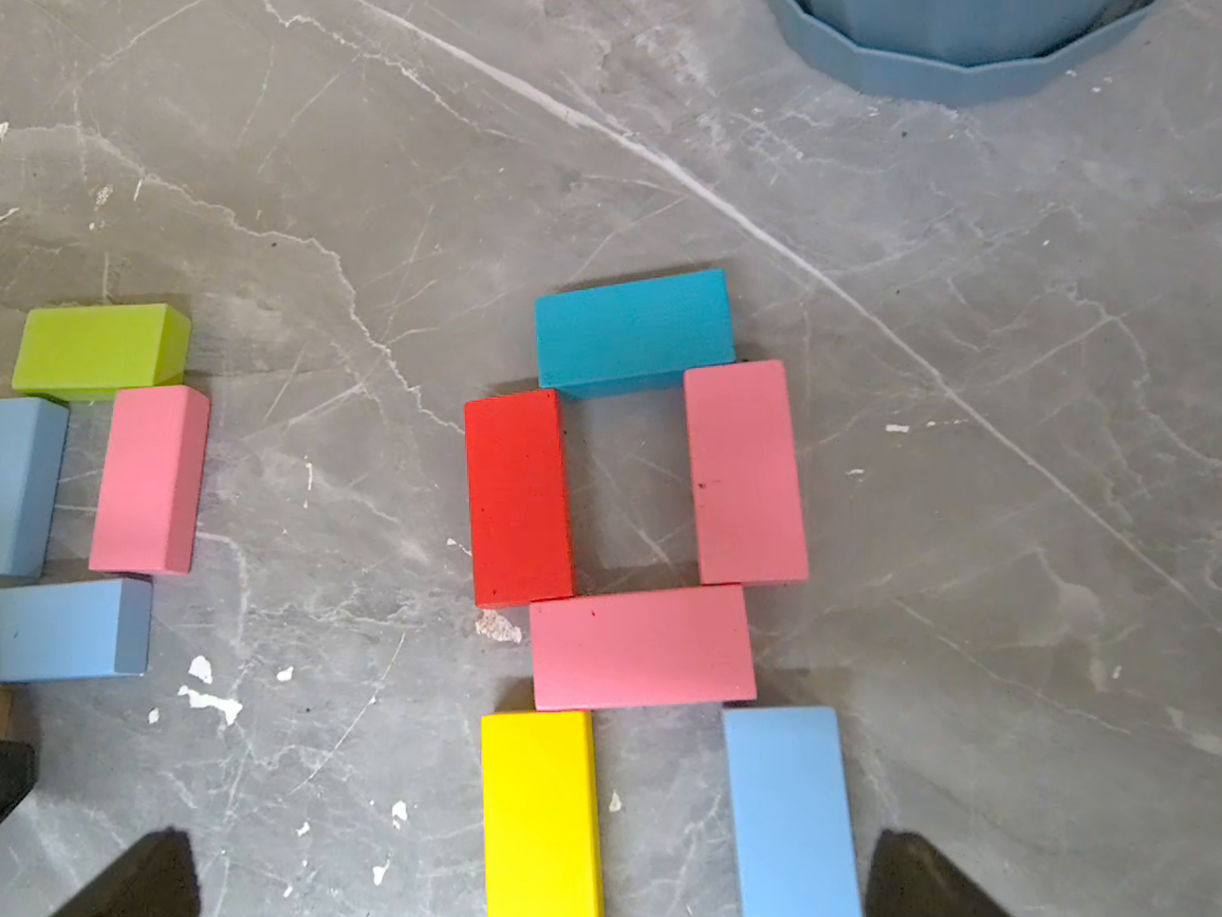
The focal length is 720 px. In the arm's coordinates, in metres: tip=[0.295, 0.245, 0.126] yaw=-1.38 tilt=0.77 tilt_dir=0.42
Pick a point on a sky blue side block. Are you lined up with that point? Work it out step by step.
Sky blue side block: pixel (795, 841)
Where the gripper would land if lowered straight down: (605, 773)
Error right in the image ≈ 0.049 m
Error up in the image ≈ -0.011 m
Image right, in the arm's axes = (cos(yaw), sin(yaw)) = (cos(-1.38), sin(-1.38)) = (0.190, -0.982)
Image up, in the arm's axes = (-sin(yaw), cos(yaw)) = (0.982, 0.190)
Move = error right × image right + error up × image up = 0.049 × (0.190, -0.982) + (-0.011) × (0.982, 0.190) = (-0.001, -0.050) m
New position = tip + move = (0.295, 0.245) + (-0.001, -0.050) = (0.294, 0.195) m
Distance to move = √((-0.001)² + (-0.050)²) = 0.050 m
Lined up (within 0.02 m)? 0.050 ≥ 0.02, so no
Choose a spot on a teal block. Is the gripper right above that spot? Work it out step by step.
Teal block: pixel (633, 332)
Where the gripper would land if lowered straight down: (605, 773)
Error right in the image ≈ 0.013 m
Error up in the image ≈ 0.119 m
Image right, in the arm's axes = (cos(yaw), sin(yaw)) = (cos(-1.38), sin(-1.38)) = (0.190, -0.982)
Image up, in the arm's axes = (-sin(yaw), cos(yaw)) = (0.982, 0.190)
Move = error right × image right + error up × image up = 0.013 × (0.190, -0.982) + 0.119 × (0.982, 0.190) = (0.119, 0.010) m
New position = tip + move = (0.295, 0.245) + (0.119, 0.010) = (0.414, 0.255) m
Distance to move = √(0.119² + 0.010²) = 0.119 m
Lined up (within 0.02 m)? 0.119 ≥ 0.02, so no
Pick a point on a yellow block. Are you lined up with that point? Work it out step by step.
Yellow block: pixel (543, 880)
Where the gripper would land if lowered straight down: (605, 773)
Error right in the image ≈ -0.015 m
Error up in the image ≈ -0.024 m
Image right, in the arm's axes = (cos(yaw), sin(yaw)) = (cos(-1.38), sin(-1.38)) = (0.190, -0.982)
Image up, in the arm's axes = (-sin(yaw), cos(yaw)) = (0.982, 0.190)
Move = error right × image right + error up × image up = -0.015 × (0.190, -0.982) + (-0.024) × (0.982, 0.190) = (-0.026, 0.010) m
New position = tip + move = (0.295, 0.245) + (-0.026, 0.010) = (0.269, 0.255) m
Distance to move = √((-0.026)² + 0.010²) = 0.028 m
Lined up (within 0.02 m)? 0.028 ≥ 0.02, so no
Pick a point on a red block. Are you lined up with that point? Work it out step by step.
Red block: pixel (516, 494)
Where the gripper would land if lowered straight down: (605, 773)
Error right in the image ≈ -0.023 m
Error up in the image ≈ 0.073 m
Image right, in the arm's axes = (cos(yaw), sin(yaw)) = (cos(-1.38), sin(-1.38)) = (0.190, -0.982)
Image up, in the arm's axes = (-sin(yaw), cos(yaw)) = (0.982, 0.190)
Move = error right × image right + error up × image up = -0.023 × (0.190, -0.982) + 0.073 × (0.982, 0.190) = (0.067, 0.036) m
New position = tip + move = (0.295, 0.245) + (0.067, 0.036) = (0.362, 0.281) m
Distance to move = √(0.067² + 0.036²) = 0.076 m
Lined up (within 0.02 m)? 0.076 ≥ 0.02, so no
